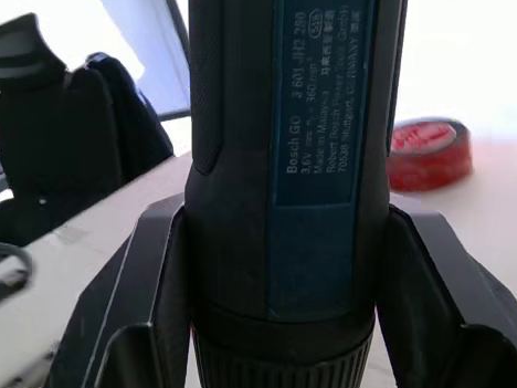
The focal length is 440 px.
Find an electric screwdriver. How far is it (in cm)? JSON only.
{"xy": [299, 7], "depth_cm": 6.0}
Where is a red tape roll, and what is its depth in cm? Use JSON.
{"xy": [429, 158], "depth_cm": 52.1}
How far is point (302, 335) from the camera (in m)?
0.076
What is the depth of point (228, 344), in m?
0.080
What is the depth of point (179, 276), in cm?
7.7
